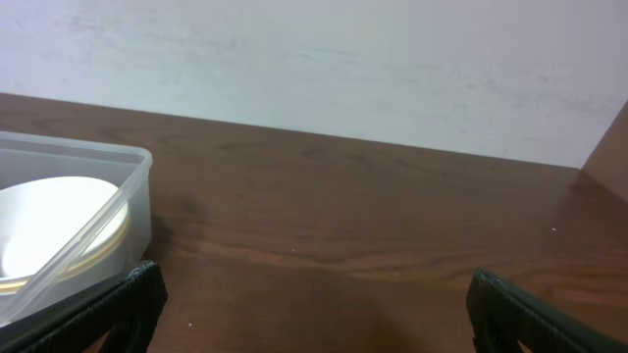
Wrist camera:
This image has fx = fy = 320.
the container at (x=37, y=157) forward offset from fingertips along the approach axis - 0.193 m.
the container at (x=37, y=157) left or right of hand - Left.
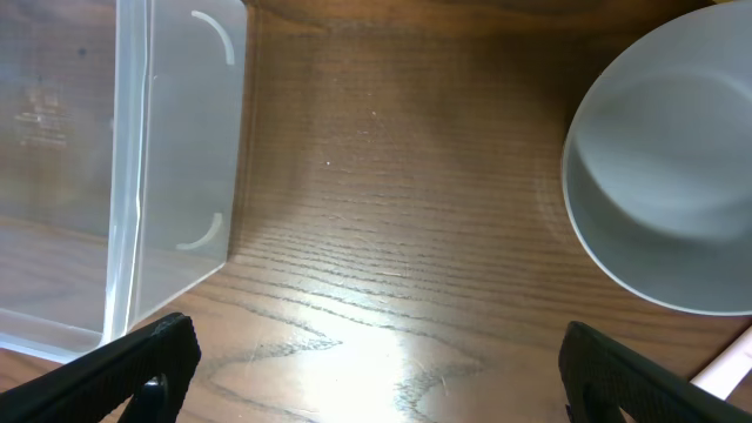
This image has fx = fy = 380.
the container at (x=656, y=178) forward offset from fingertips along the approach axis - 0.108 m.
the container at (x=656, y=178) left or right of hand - Right.
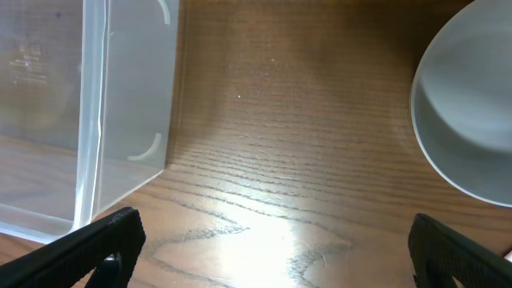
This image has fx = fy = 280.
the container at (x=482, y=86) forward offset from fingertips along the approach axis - 0.112 m.
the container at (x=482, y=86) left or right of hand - Right.
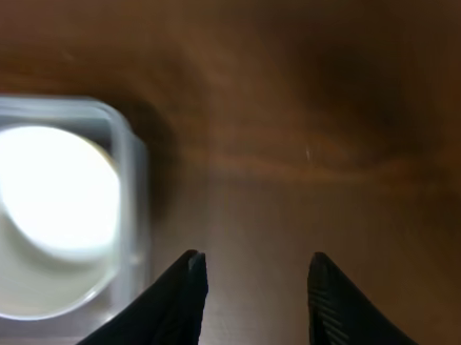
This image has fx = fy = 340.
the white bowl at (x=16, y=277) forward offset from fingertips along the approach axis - 0.104 m.
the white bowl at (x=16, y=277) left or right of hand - Left.
